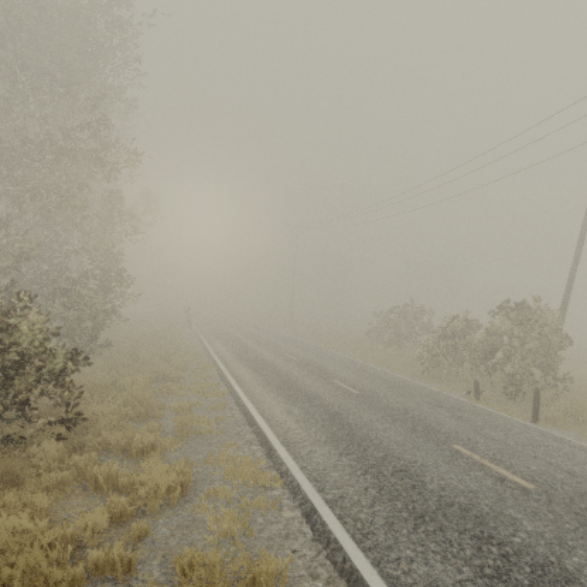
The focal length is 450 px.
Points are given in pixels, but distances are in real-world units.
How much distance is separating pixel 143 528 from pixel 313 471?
305cm

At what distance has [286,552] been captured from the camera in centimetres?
560

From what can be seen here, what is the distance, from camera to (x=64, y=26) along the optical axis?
2125 centimetres

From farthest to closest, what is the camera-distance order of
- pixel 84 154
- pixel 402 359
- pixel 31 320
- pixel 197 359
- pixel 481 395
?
pixel 402 359 → pixel 197 359 → pixel 84 154 → pixel 481 395 → pixel 31 320

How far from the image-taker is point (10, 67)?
1766cm

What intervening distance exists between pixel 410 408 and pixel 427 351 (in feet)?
25.5

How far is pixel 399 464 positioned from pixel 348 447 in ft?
4.08

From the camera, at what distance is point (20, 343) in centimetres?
836

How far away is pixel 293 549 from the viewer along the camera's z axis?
18.6ft

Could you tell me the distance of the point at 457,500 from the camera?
6.69 metres

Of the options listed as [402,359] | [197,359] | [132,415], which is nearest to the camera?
[132,415]

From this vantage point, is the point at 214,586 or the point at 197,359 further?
the point at 197,359

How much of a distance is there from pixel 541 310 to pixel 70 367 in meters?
14.9

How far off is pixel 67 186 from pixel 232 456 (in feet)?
46.9

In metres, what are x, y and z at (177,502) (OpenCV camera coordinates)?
(-1.76, 3.23, 6.88)

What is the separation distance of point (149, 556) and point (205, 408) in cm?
729

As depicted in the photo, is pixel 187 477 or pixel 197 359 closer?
pixel 187 477

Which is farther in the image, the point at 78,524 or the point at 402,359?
the point at 402,359

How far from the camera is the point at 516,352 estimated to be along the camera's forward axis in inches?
596

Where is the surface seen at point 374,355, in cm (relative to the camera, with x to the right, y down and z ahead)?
(473, 370, 2586)

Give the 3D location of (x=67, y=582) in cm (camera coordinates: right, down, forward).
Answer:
(-234, 302, 471)

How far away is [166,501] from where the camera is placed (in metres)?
6.92

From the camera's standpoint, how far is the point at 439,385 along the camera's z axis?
1733cm
